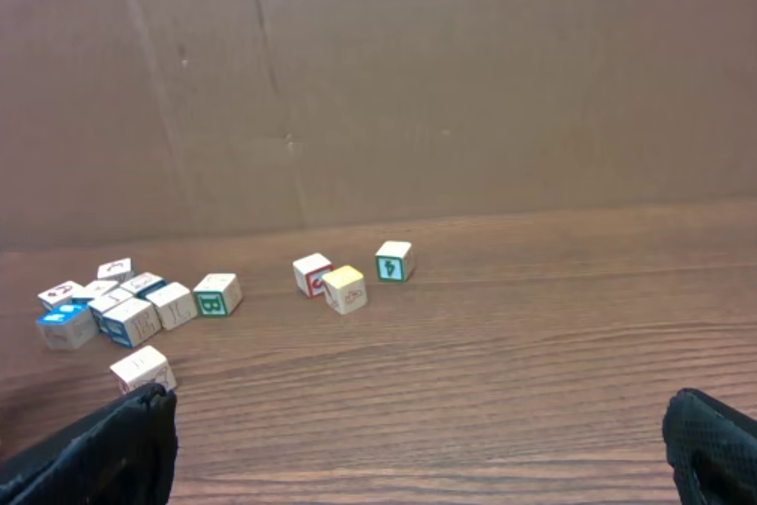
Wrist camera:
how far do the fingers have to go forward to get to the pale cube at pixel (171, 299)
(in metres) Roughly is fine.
Along the tool axis, the pale cube at pixel (171, 299) sits beyond the tool tip by 0.31 metres.
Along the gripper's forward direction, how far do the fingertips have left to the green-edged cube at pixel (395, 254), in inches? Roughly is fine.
For the fingertips to be even with the green-edged cube at pixel (395, 254), the arm must advance 14 inches.
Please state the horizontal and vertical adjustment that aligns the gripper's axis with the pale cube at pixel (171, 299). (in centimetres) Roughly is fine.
The sideways and vertical offset from the gripper's axis to the pale cube at pixel (171, 299) is 24 centimetres left and 17 centimetres down.
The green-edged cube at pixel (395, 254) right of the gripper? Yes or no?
no
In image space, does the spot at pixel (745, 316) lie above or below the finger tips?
In the photo, the spot at pixel (745, 316) is above the finger tips.
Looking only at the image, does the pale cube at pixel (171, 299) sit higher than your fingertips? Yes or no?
Yes.
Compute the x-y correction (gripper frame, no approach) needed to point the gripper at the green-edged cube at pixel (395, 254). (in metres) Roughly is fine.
The alignment correction needed for the green-edged cube at pixel (395, 254) in gripper coordinates is 0.04 metres left and 0.15 metres down.
